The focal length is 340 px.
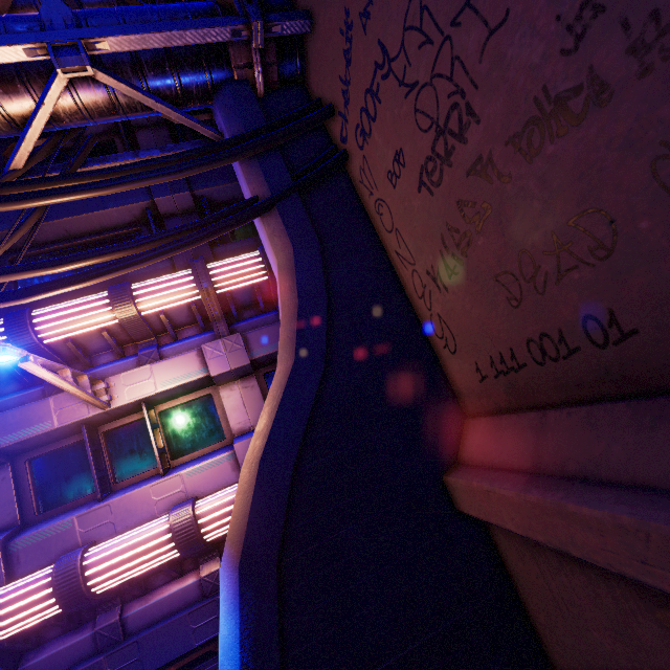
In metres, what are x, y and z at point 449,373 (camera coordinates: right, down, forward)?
(1.64, 0.55, 4.79)

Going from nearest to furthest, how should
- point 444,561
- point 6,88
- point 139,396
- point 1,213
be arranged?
point 444,561 → point 6,88 → point 139,396 → point 1,213

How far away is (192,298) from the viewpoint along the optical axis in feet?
24.3

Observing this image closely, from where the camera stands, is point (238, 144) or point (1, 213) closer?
point (238, 144)

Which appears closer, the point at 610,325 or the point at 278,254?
the point at 610,325

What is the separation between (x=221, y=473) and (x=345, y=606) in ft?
12.7

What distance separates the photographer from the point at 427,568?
4098 millimetres

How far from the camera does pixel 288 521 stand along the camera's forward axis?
400 cm

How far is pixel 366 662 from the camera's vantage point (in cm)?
373

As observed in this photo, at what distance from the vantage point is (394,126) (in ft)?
13.5

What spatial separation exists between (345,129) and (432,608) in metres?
6.68

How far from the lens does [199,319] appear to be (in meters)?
7.75

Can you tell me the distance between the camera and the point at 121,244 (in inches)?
181

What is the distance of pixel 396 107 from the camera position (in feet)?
13.0

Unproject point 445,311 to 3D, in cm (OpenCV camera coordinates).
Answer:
(145, -31, 439)

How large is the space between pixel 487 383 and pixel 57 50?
6746 mm

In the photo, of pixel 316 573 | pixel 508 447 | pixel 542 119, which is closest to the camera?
pixel 542 119

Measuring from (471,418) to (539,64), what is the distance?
381 cm

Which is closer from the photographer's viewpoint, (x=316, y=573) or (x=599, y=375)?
(x=599, y=375)

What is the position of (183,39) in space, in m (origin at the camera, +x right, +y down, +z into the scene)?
(-2.12, -4.14, 4.69)

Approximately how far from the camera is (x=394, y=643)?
12.5 feet

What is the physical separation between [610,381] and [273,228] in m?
4.36

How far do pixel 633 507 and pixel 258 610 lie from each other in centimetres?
352
